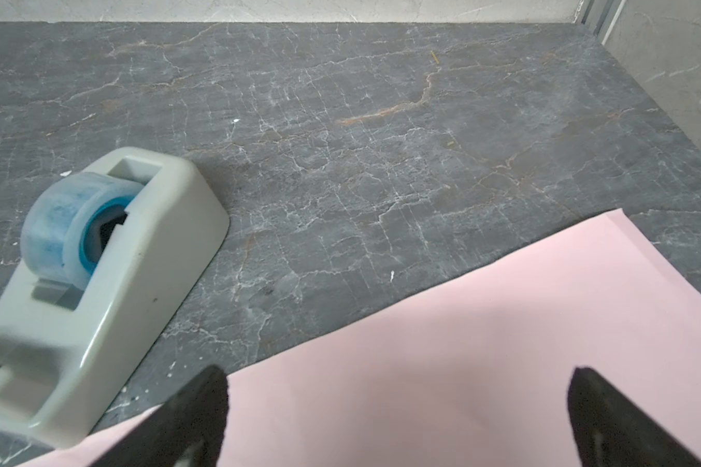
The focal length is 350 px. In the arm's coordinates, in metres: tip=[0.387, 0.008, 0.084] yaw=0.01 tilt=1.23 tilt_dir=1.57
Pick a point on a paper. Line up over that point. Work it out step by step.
Paper: at (417, 401)
Where the gripper would land: (389, 439)
Gap right in the image ≈ 0.012 m
Gap up in the image ≈ 0.014 m
Image right, in the arm's axes = (cos(yaw), sin(yaw)) = (cos(0.01), sin(0.01)) = (1.000, 0.010)
Image up, in the arm's axes = (-sin(yaw), cos(yaw)) = (-0.010, 1.000)
Move = gap right · image right + gap up · image up = 0.012 · (1.000, 0.010) + 0.014 · (-0.010, 1.000) = (0.012, 0.014) m
Goal = tip + move = (0.387, 0.008) + (0.012, 0.014) = (0.399, 0.022) m
Distance to move = √(0.012² + 0.014²) = 0.018 m
Lined up to begin with (within 0.02 m)? 0.018 < 0.02, so yes
